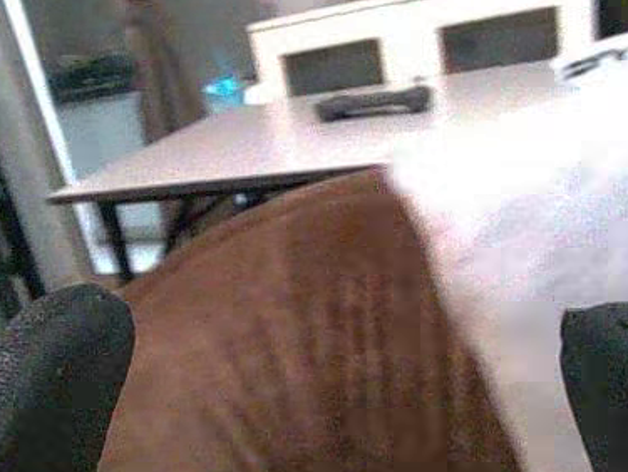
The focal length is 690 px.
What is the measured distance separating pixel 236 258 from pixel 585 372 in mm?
685

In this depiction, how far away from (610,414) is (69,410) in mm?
66

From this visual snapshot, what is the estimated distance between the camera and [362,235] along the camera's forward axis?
740 mm

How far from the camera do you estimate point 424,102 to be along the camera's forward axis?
43.18 inches

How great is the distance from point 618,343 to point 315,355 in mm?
659

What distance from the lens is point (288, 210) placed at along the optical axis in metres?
0.793

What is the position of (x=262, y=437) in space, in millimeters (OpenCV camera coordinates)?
(-58, 222, 737)

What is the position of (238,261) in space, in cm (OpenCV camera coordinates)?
(-8.6, 3.0, 76.5)

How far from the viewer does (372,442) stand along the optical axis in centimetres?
72.0

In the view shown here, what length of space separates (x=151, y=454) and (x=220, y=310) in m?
0.167

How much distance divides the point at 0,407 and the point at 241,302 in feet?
2.255

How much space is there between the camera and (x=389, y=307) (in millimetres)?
709

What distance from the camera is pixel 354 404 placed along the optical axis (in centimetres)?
72.1

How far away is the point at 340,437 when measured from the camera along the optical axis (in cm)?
73.3

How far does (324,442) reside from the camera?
74.0cm

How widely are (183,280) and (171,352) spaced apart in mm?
84

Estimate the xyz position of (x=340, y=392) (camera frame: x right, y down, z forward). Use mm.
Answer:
(28, 169, 725)

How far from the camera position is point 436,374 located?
26.83 inches
